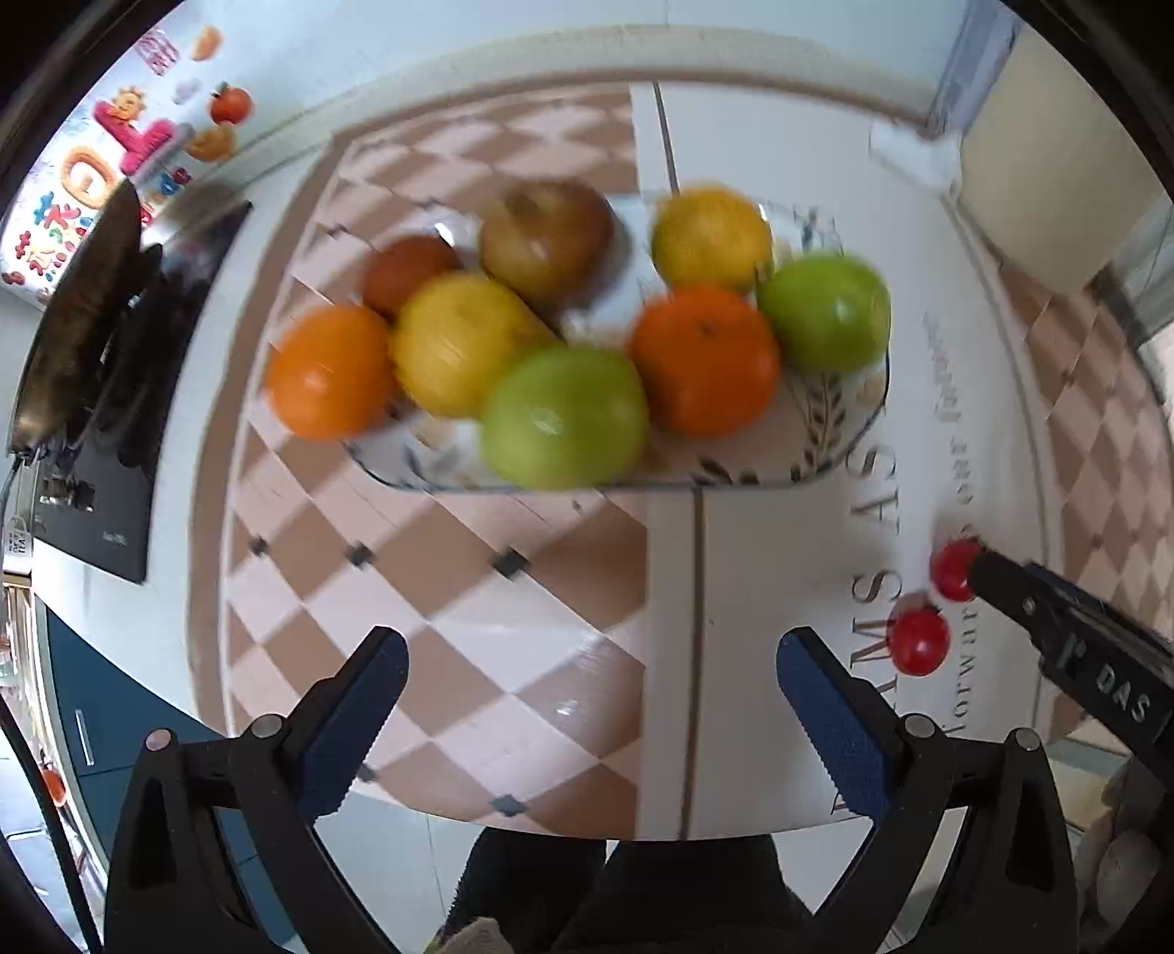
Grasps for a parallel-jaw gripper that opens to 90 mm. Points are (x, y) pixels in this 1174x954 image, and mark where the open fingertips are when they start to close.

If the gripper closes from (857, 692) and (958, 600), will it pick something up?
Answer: No

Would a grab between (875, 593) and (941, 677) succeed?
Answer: Yes

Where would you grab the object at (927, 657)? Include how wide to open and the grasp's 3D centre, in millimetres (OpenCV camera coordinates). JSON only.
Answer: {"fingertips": [[867, 594], [943, 681]], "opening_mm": 70, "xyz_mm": [150, 67, 166]}

